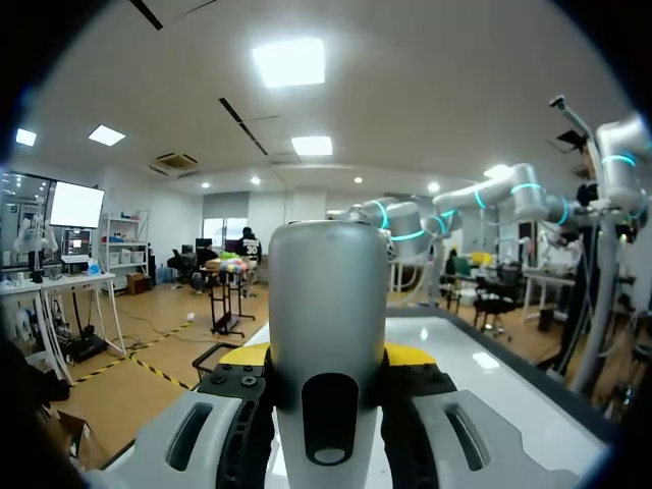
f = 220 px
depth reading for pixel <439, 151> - 9.6 ft
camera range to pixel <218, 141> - 8.8 ft
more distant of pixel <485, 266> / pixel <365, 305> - pixel <485, 266>
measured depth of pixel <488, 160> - 9.2 ft
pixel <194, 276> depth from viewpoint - 11.6 ft
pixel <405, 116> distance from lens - 7.1 ft
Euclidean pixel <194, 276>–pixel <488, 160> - 19.2 ft
